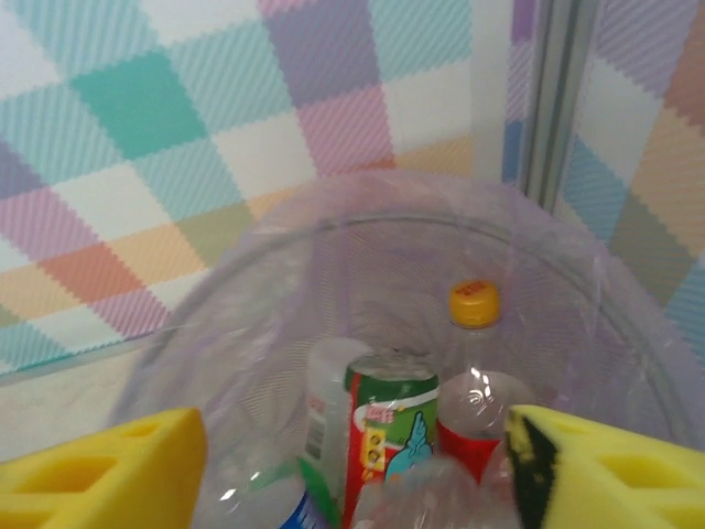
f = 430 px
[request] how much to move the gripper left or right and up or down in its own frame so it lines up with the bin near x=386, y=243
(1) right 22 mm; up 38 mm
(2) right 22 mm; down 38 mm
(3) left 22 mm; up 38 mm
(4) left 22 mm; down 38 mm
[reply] (2) right 22 mm; down 38 mm
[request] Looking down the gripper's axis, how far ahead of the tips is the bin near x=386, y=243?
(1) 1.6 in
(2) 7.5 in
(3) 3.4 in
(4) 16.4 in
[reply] (2) 7.5 in
